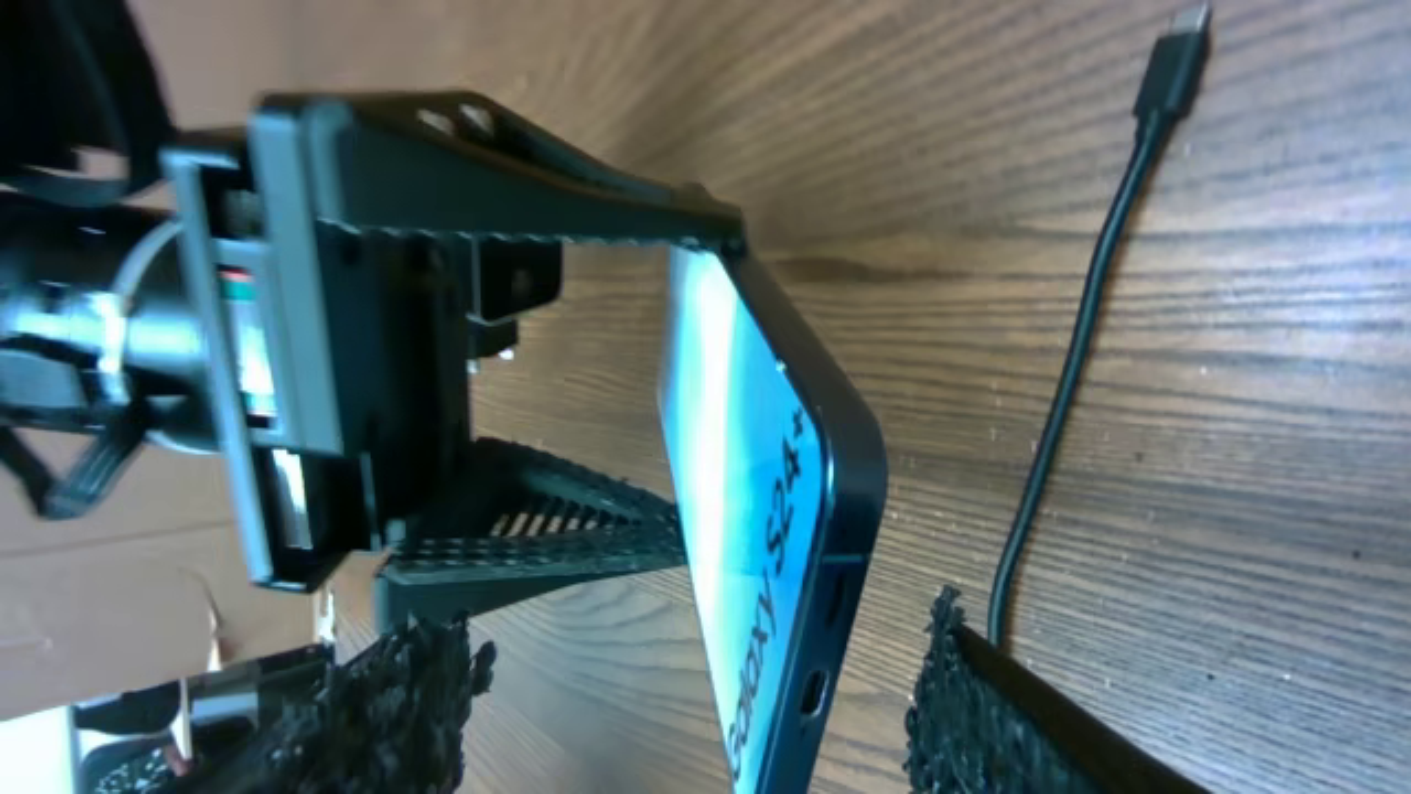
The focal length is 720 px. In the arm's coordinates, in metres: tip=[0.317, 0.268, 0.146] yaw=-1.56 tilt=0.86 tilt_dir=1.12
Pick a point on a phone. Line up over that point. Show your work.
Phone: at (777, 453)
Where the gripper would land: (759, 631)
Offset right in the image ≈ 0.001 m
Offset up in the image ≈ 0.026 m
Image right, in the arm's axes = (cos(yaw), sin(yaw)) = (cos(-1.56), sin(-1.56)) = (0.011, -1.000)
Image up, in the arm's axes = (-sin(yaw), cos(yaw)) = (1.000, 0.011)
Move = offset right × image right + offset up × image up = 0.001 × (0.011, -1.000) + 0.026 × (1.000, 0.011) = (0.026, -0.001) m
New position = tip + move = (0.317, 0.268) + (0.026, -0.001) = (0.343, 0.267) m
Distance to move = √(0.026² + (-0.001)²) = 0.026 m
Lined up before moving (within 0.02 m)? 0.026 ≥ 0.02, so no
